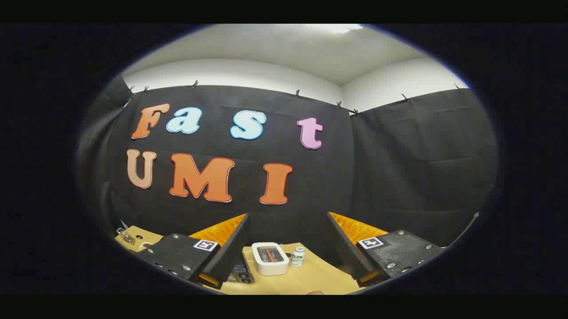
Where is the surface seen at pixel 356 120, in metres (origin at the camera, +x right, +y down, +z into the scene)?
(0.571, -0.435, 1.074)

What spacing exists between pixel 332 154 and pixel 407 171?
0.540 m

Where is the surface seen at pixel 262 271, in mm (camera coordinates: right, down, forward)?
(-101, 481, 414)

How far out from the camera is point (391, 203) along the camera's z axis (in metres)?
0.728

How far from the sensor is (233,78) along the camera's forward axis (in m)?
1.347

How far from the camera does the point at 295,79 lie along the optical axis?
64.67 inches

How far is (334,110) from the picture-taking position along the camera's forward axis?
1.035 m

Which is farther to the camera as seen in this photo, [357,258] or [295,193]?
[295,193]

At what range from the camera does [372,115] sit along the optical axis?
0.925 m

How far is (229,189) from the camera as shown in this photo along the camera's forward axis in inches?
28.38

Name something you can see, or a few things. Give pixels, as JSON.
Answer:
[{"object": "table", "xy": [310, 279]}]

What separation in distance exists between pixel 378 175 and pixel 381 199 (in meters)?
0.189

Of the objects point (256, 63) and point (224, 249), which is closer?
point (224, 249)

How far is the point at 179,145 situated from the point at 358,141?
1.232m

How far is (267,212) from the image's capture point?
0.775 metres

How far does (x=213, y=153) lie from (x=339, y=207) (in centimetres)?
90.0

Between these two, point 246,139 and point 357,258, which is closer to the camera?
point 357,258

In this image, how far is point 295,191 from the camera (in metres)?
0.844
